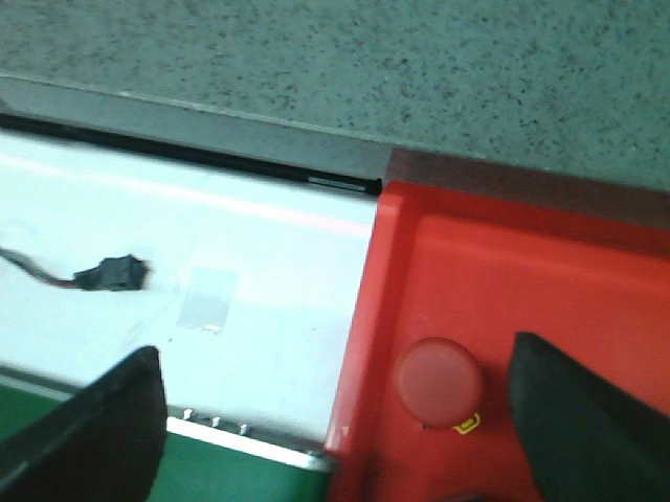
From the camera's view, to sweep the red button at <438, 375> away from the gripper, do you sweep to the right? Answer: Yes
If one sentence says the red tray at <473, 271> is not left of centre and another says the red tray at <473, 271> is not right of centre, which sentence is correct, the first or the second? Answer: The first
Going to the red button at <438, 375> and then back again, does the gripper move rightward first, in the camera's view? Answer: Yes
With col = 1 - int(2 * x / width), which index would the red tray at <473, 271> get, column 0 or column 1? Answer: Column 0
